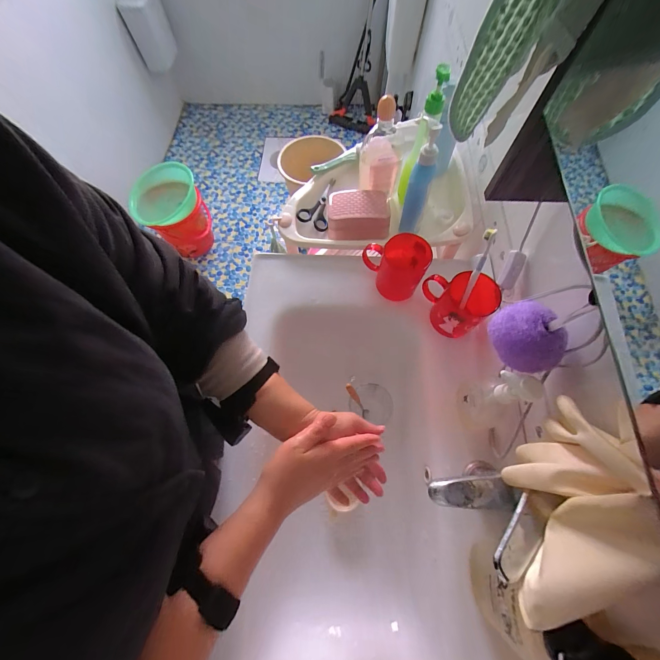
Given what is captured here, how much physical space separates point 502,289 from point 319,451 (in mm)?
377

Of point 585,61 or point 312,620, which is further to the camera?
point 312,620

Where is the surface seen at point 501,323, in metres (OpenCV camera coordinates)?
(0.211, -0.008, 0.355)

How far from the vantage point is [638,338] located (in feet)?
4.40

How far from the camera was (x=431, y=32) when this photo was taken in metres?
1.08

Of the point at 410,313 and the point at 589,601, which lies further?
the point at 410,313

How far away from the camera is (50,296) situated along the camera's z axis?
0.14 metres

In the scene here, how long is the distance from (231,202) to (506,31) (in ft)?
6.10

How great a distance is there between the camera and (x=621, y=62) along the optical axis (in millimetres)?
210

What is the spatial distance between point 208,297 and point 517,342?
14.13 inches

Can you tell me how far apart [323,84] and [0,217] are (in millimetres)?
2492

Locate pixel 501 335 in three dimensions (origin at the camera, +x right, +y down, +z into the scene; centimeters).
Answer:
(20.9, 0.6, 35.2)

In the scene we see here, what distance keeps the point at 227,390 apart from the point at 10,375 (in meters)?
0.23

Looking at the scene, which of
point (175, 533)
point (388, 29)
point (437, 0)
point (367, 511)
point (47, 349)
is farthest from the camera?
point (388, 29)

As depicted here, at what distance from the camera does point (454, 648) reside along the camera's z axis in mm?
414

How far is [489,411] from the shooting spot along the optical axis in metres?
0.43

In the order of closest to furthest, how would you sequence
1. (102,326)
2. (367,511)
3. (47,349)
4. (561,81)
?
1. (47,349)
2. (102,326)
3. (561,81)
4. (367,511)

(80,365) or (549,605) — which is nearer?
(80,365)

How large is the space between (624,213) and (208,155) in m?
2.31

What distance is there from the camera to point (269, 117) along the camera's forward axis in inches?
80.36

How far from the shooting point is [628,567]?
0.20m

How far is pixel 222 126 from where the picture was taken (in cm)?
198.5

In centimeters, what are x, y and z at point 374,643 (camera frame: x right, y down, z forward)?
(6.7, 47.4, 43.7)
